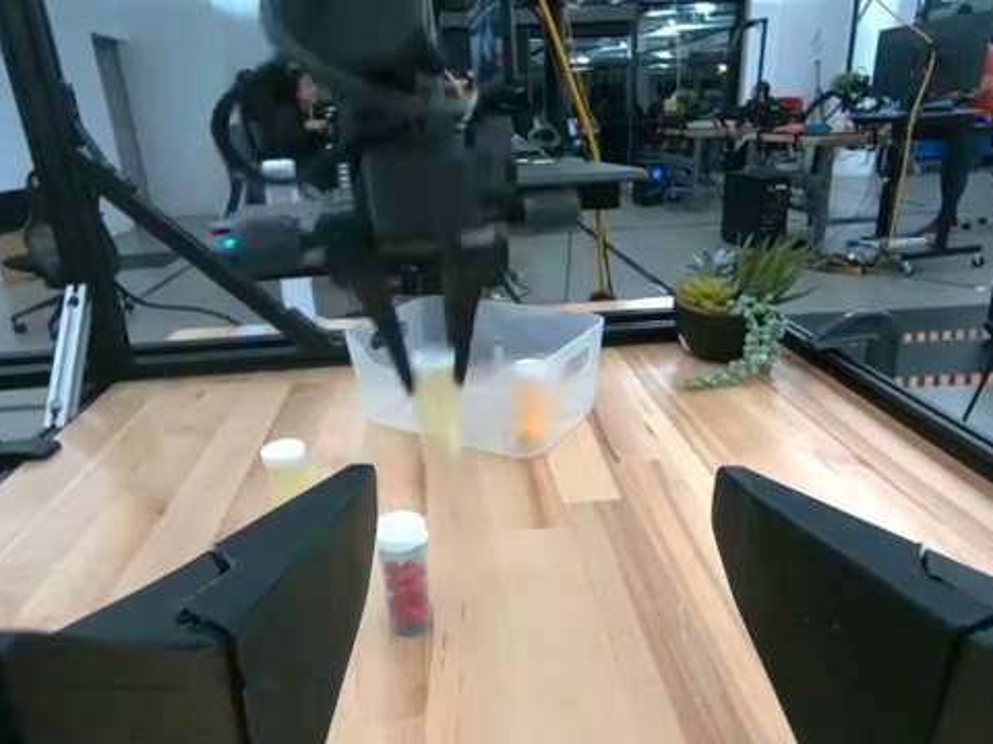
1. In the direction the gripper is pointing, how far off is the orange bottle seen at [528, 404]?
Something like 14.6 inches.
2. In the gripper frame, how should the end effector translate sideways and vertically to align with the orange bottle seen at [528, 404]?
Shift 0.7 inches right and 5.5 inches down.
